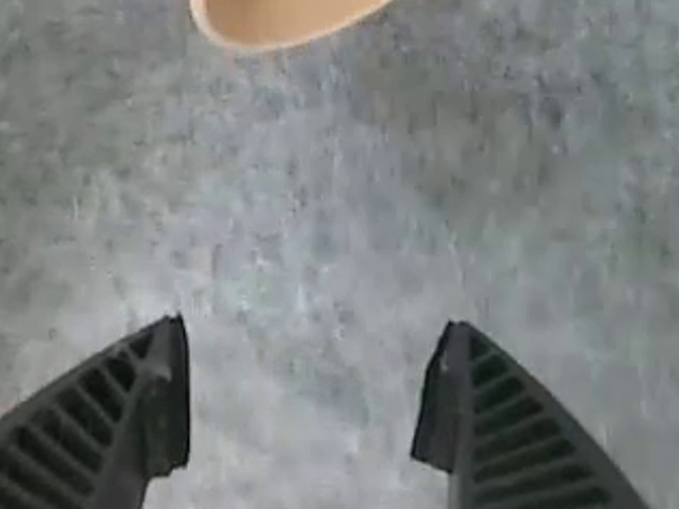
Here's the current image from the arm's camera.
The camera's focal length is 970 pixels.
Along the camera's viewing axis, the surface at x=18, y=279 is 22.4 cm out.
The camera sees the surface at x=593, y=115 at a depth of 23.1 cm.
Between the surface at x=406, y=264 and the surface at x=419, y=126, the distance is 3.3 cm.
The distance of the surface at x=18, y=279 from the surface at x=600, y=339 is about 13.5 cm.
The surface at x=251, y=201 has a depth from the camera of 22.7 cm.
